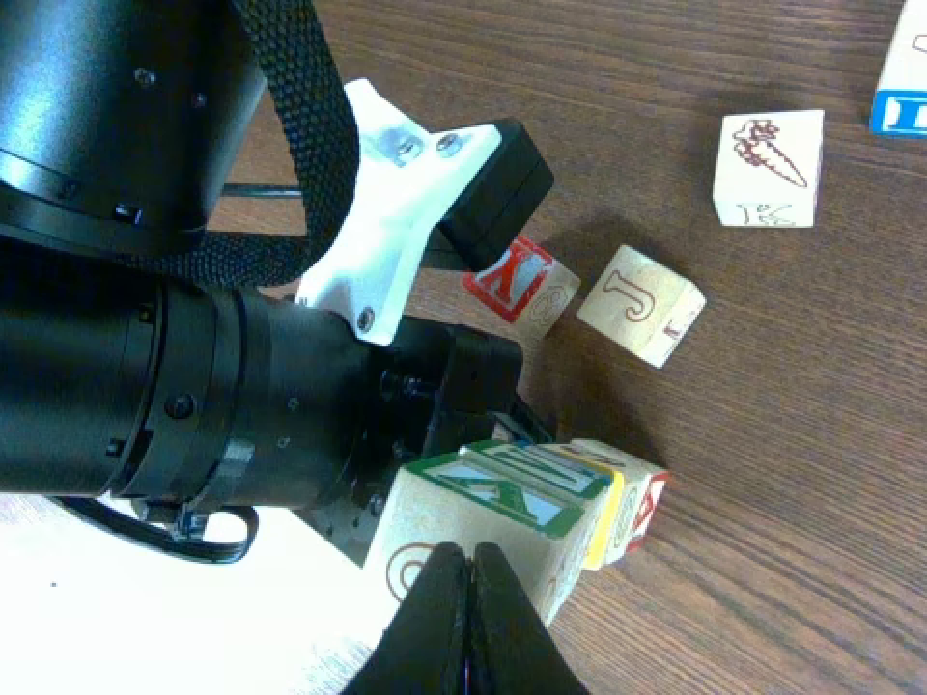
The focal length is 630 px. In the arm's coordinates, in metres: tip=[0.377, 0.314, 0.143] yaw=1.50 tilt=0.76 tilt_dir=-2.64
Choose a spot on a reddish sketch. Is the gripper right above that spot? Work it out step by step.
Reddish sketch: at (756, 147)
Where the gripper would land: (628, 523)
Error right in the picture ≈ 0.043 m
Error up in the picture ≈ 0.120 m
Picture right, in the arm's axes = (cos(yaw), sin(yaw)) = (cos(1.50), sin(1.50)) = (0.071, 0.997)
Picture up, in the arm's axes = (-sin(yaw), cos(yaw)) = (-0.997, 0.071)
Move = error right × picture right + error up × picture up = 0.043 × (0.071, 0.997) + 0.120 × (-0.997, 0.071) = (-0.117, 0.051) m
New position = tip + move = (0.377, 0.314) + (-0.117, 0.051) = (0.260, 0.365) m
Distance to move = √((-0.117)² + 0.051²) = 0.128 m
Lined up (within 0.02 m)? 0.128 ≥ 0.02, so no
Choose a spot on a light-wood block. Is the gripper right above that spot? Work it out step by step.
Light-wood block: at (646, 302)
Where the gripper would land: (628, 523)
Error right in the picture ≈ 0.004 m
Error up in the picture ≈ 0.072 m
Picture right, in the arm's axes = (cos(yaw), sin(yaw)) = (cos(1.50), sin(1.50)) = (0.071, 0.997)
Picture up, in the arm's axes = (-sin(yaw), cos(yaw)) = (-0.997, 0.071)
Move = error right × picture right + error up × picture up = 0.004 × (0.071, 0.997) + 0.072 × (-0.997, 0.071) = (-0.071, 0.009) m
New position = tip + move = (0.377, 0.314) + (-0.071, 0.009) = (0.306, 0.323) m
Distance to move = √((-0.071)² + 0.009²) = 0.072 m
Lined up (within 0.02 m)? 0.072 ≥ 0.02, so no
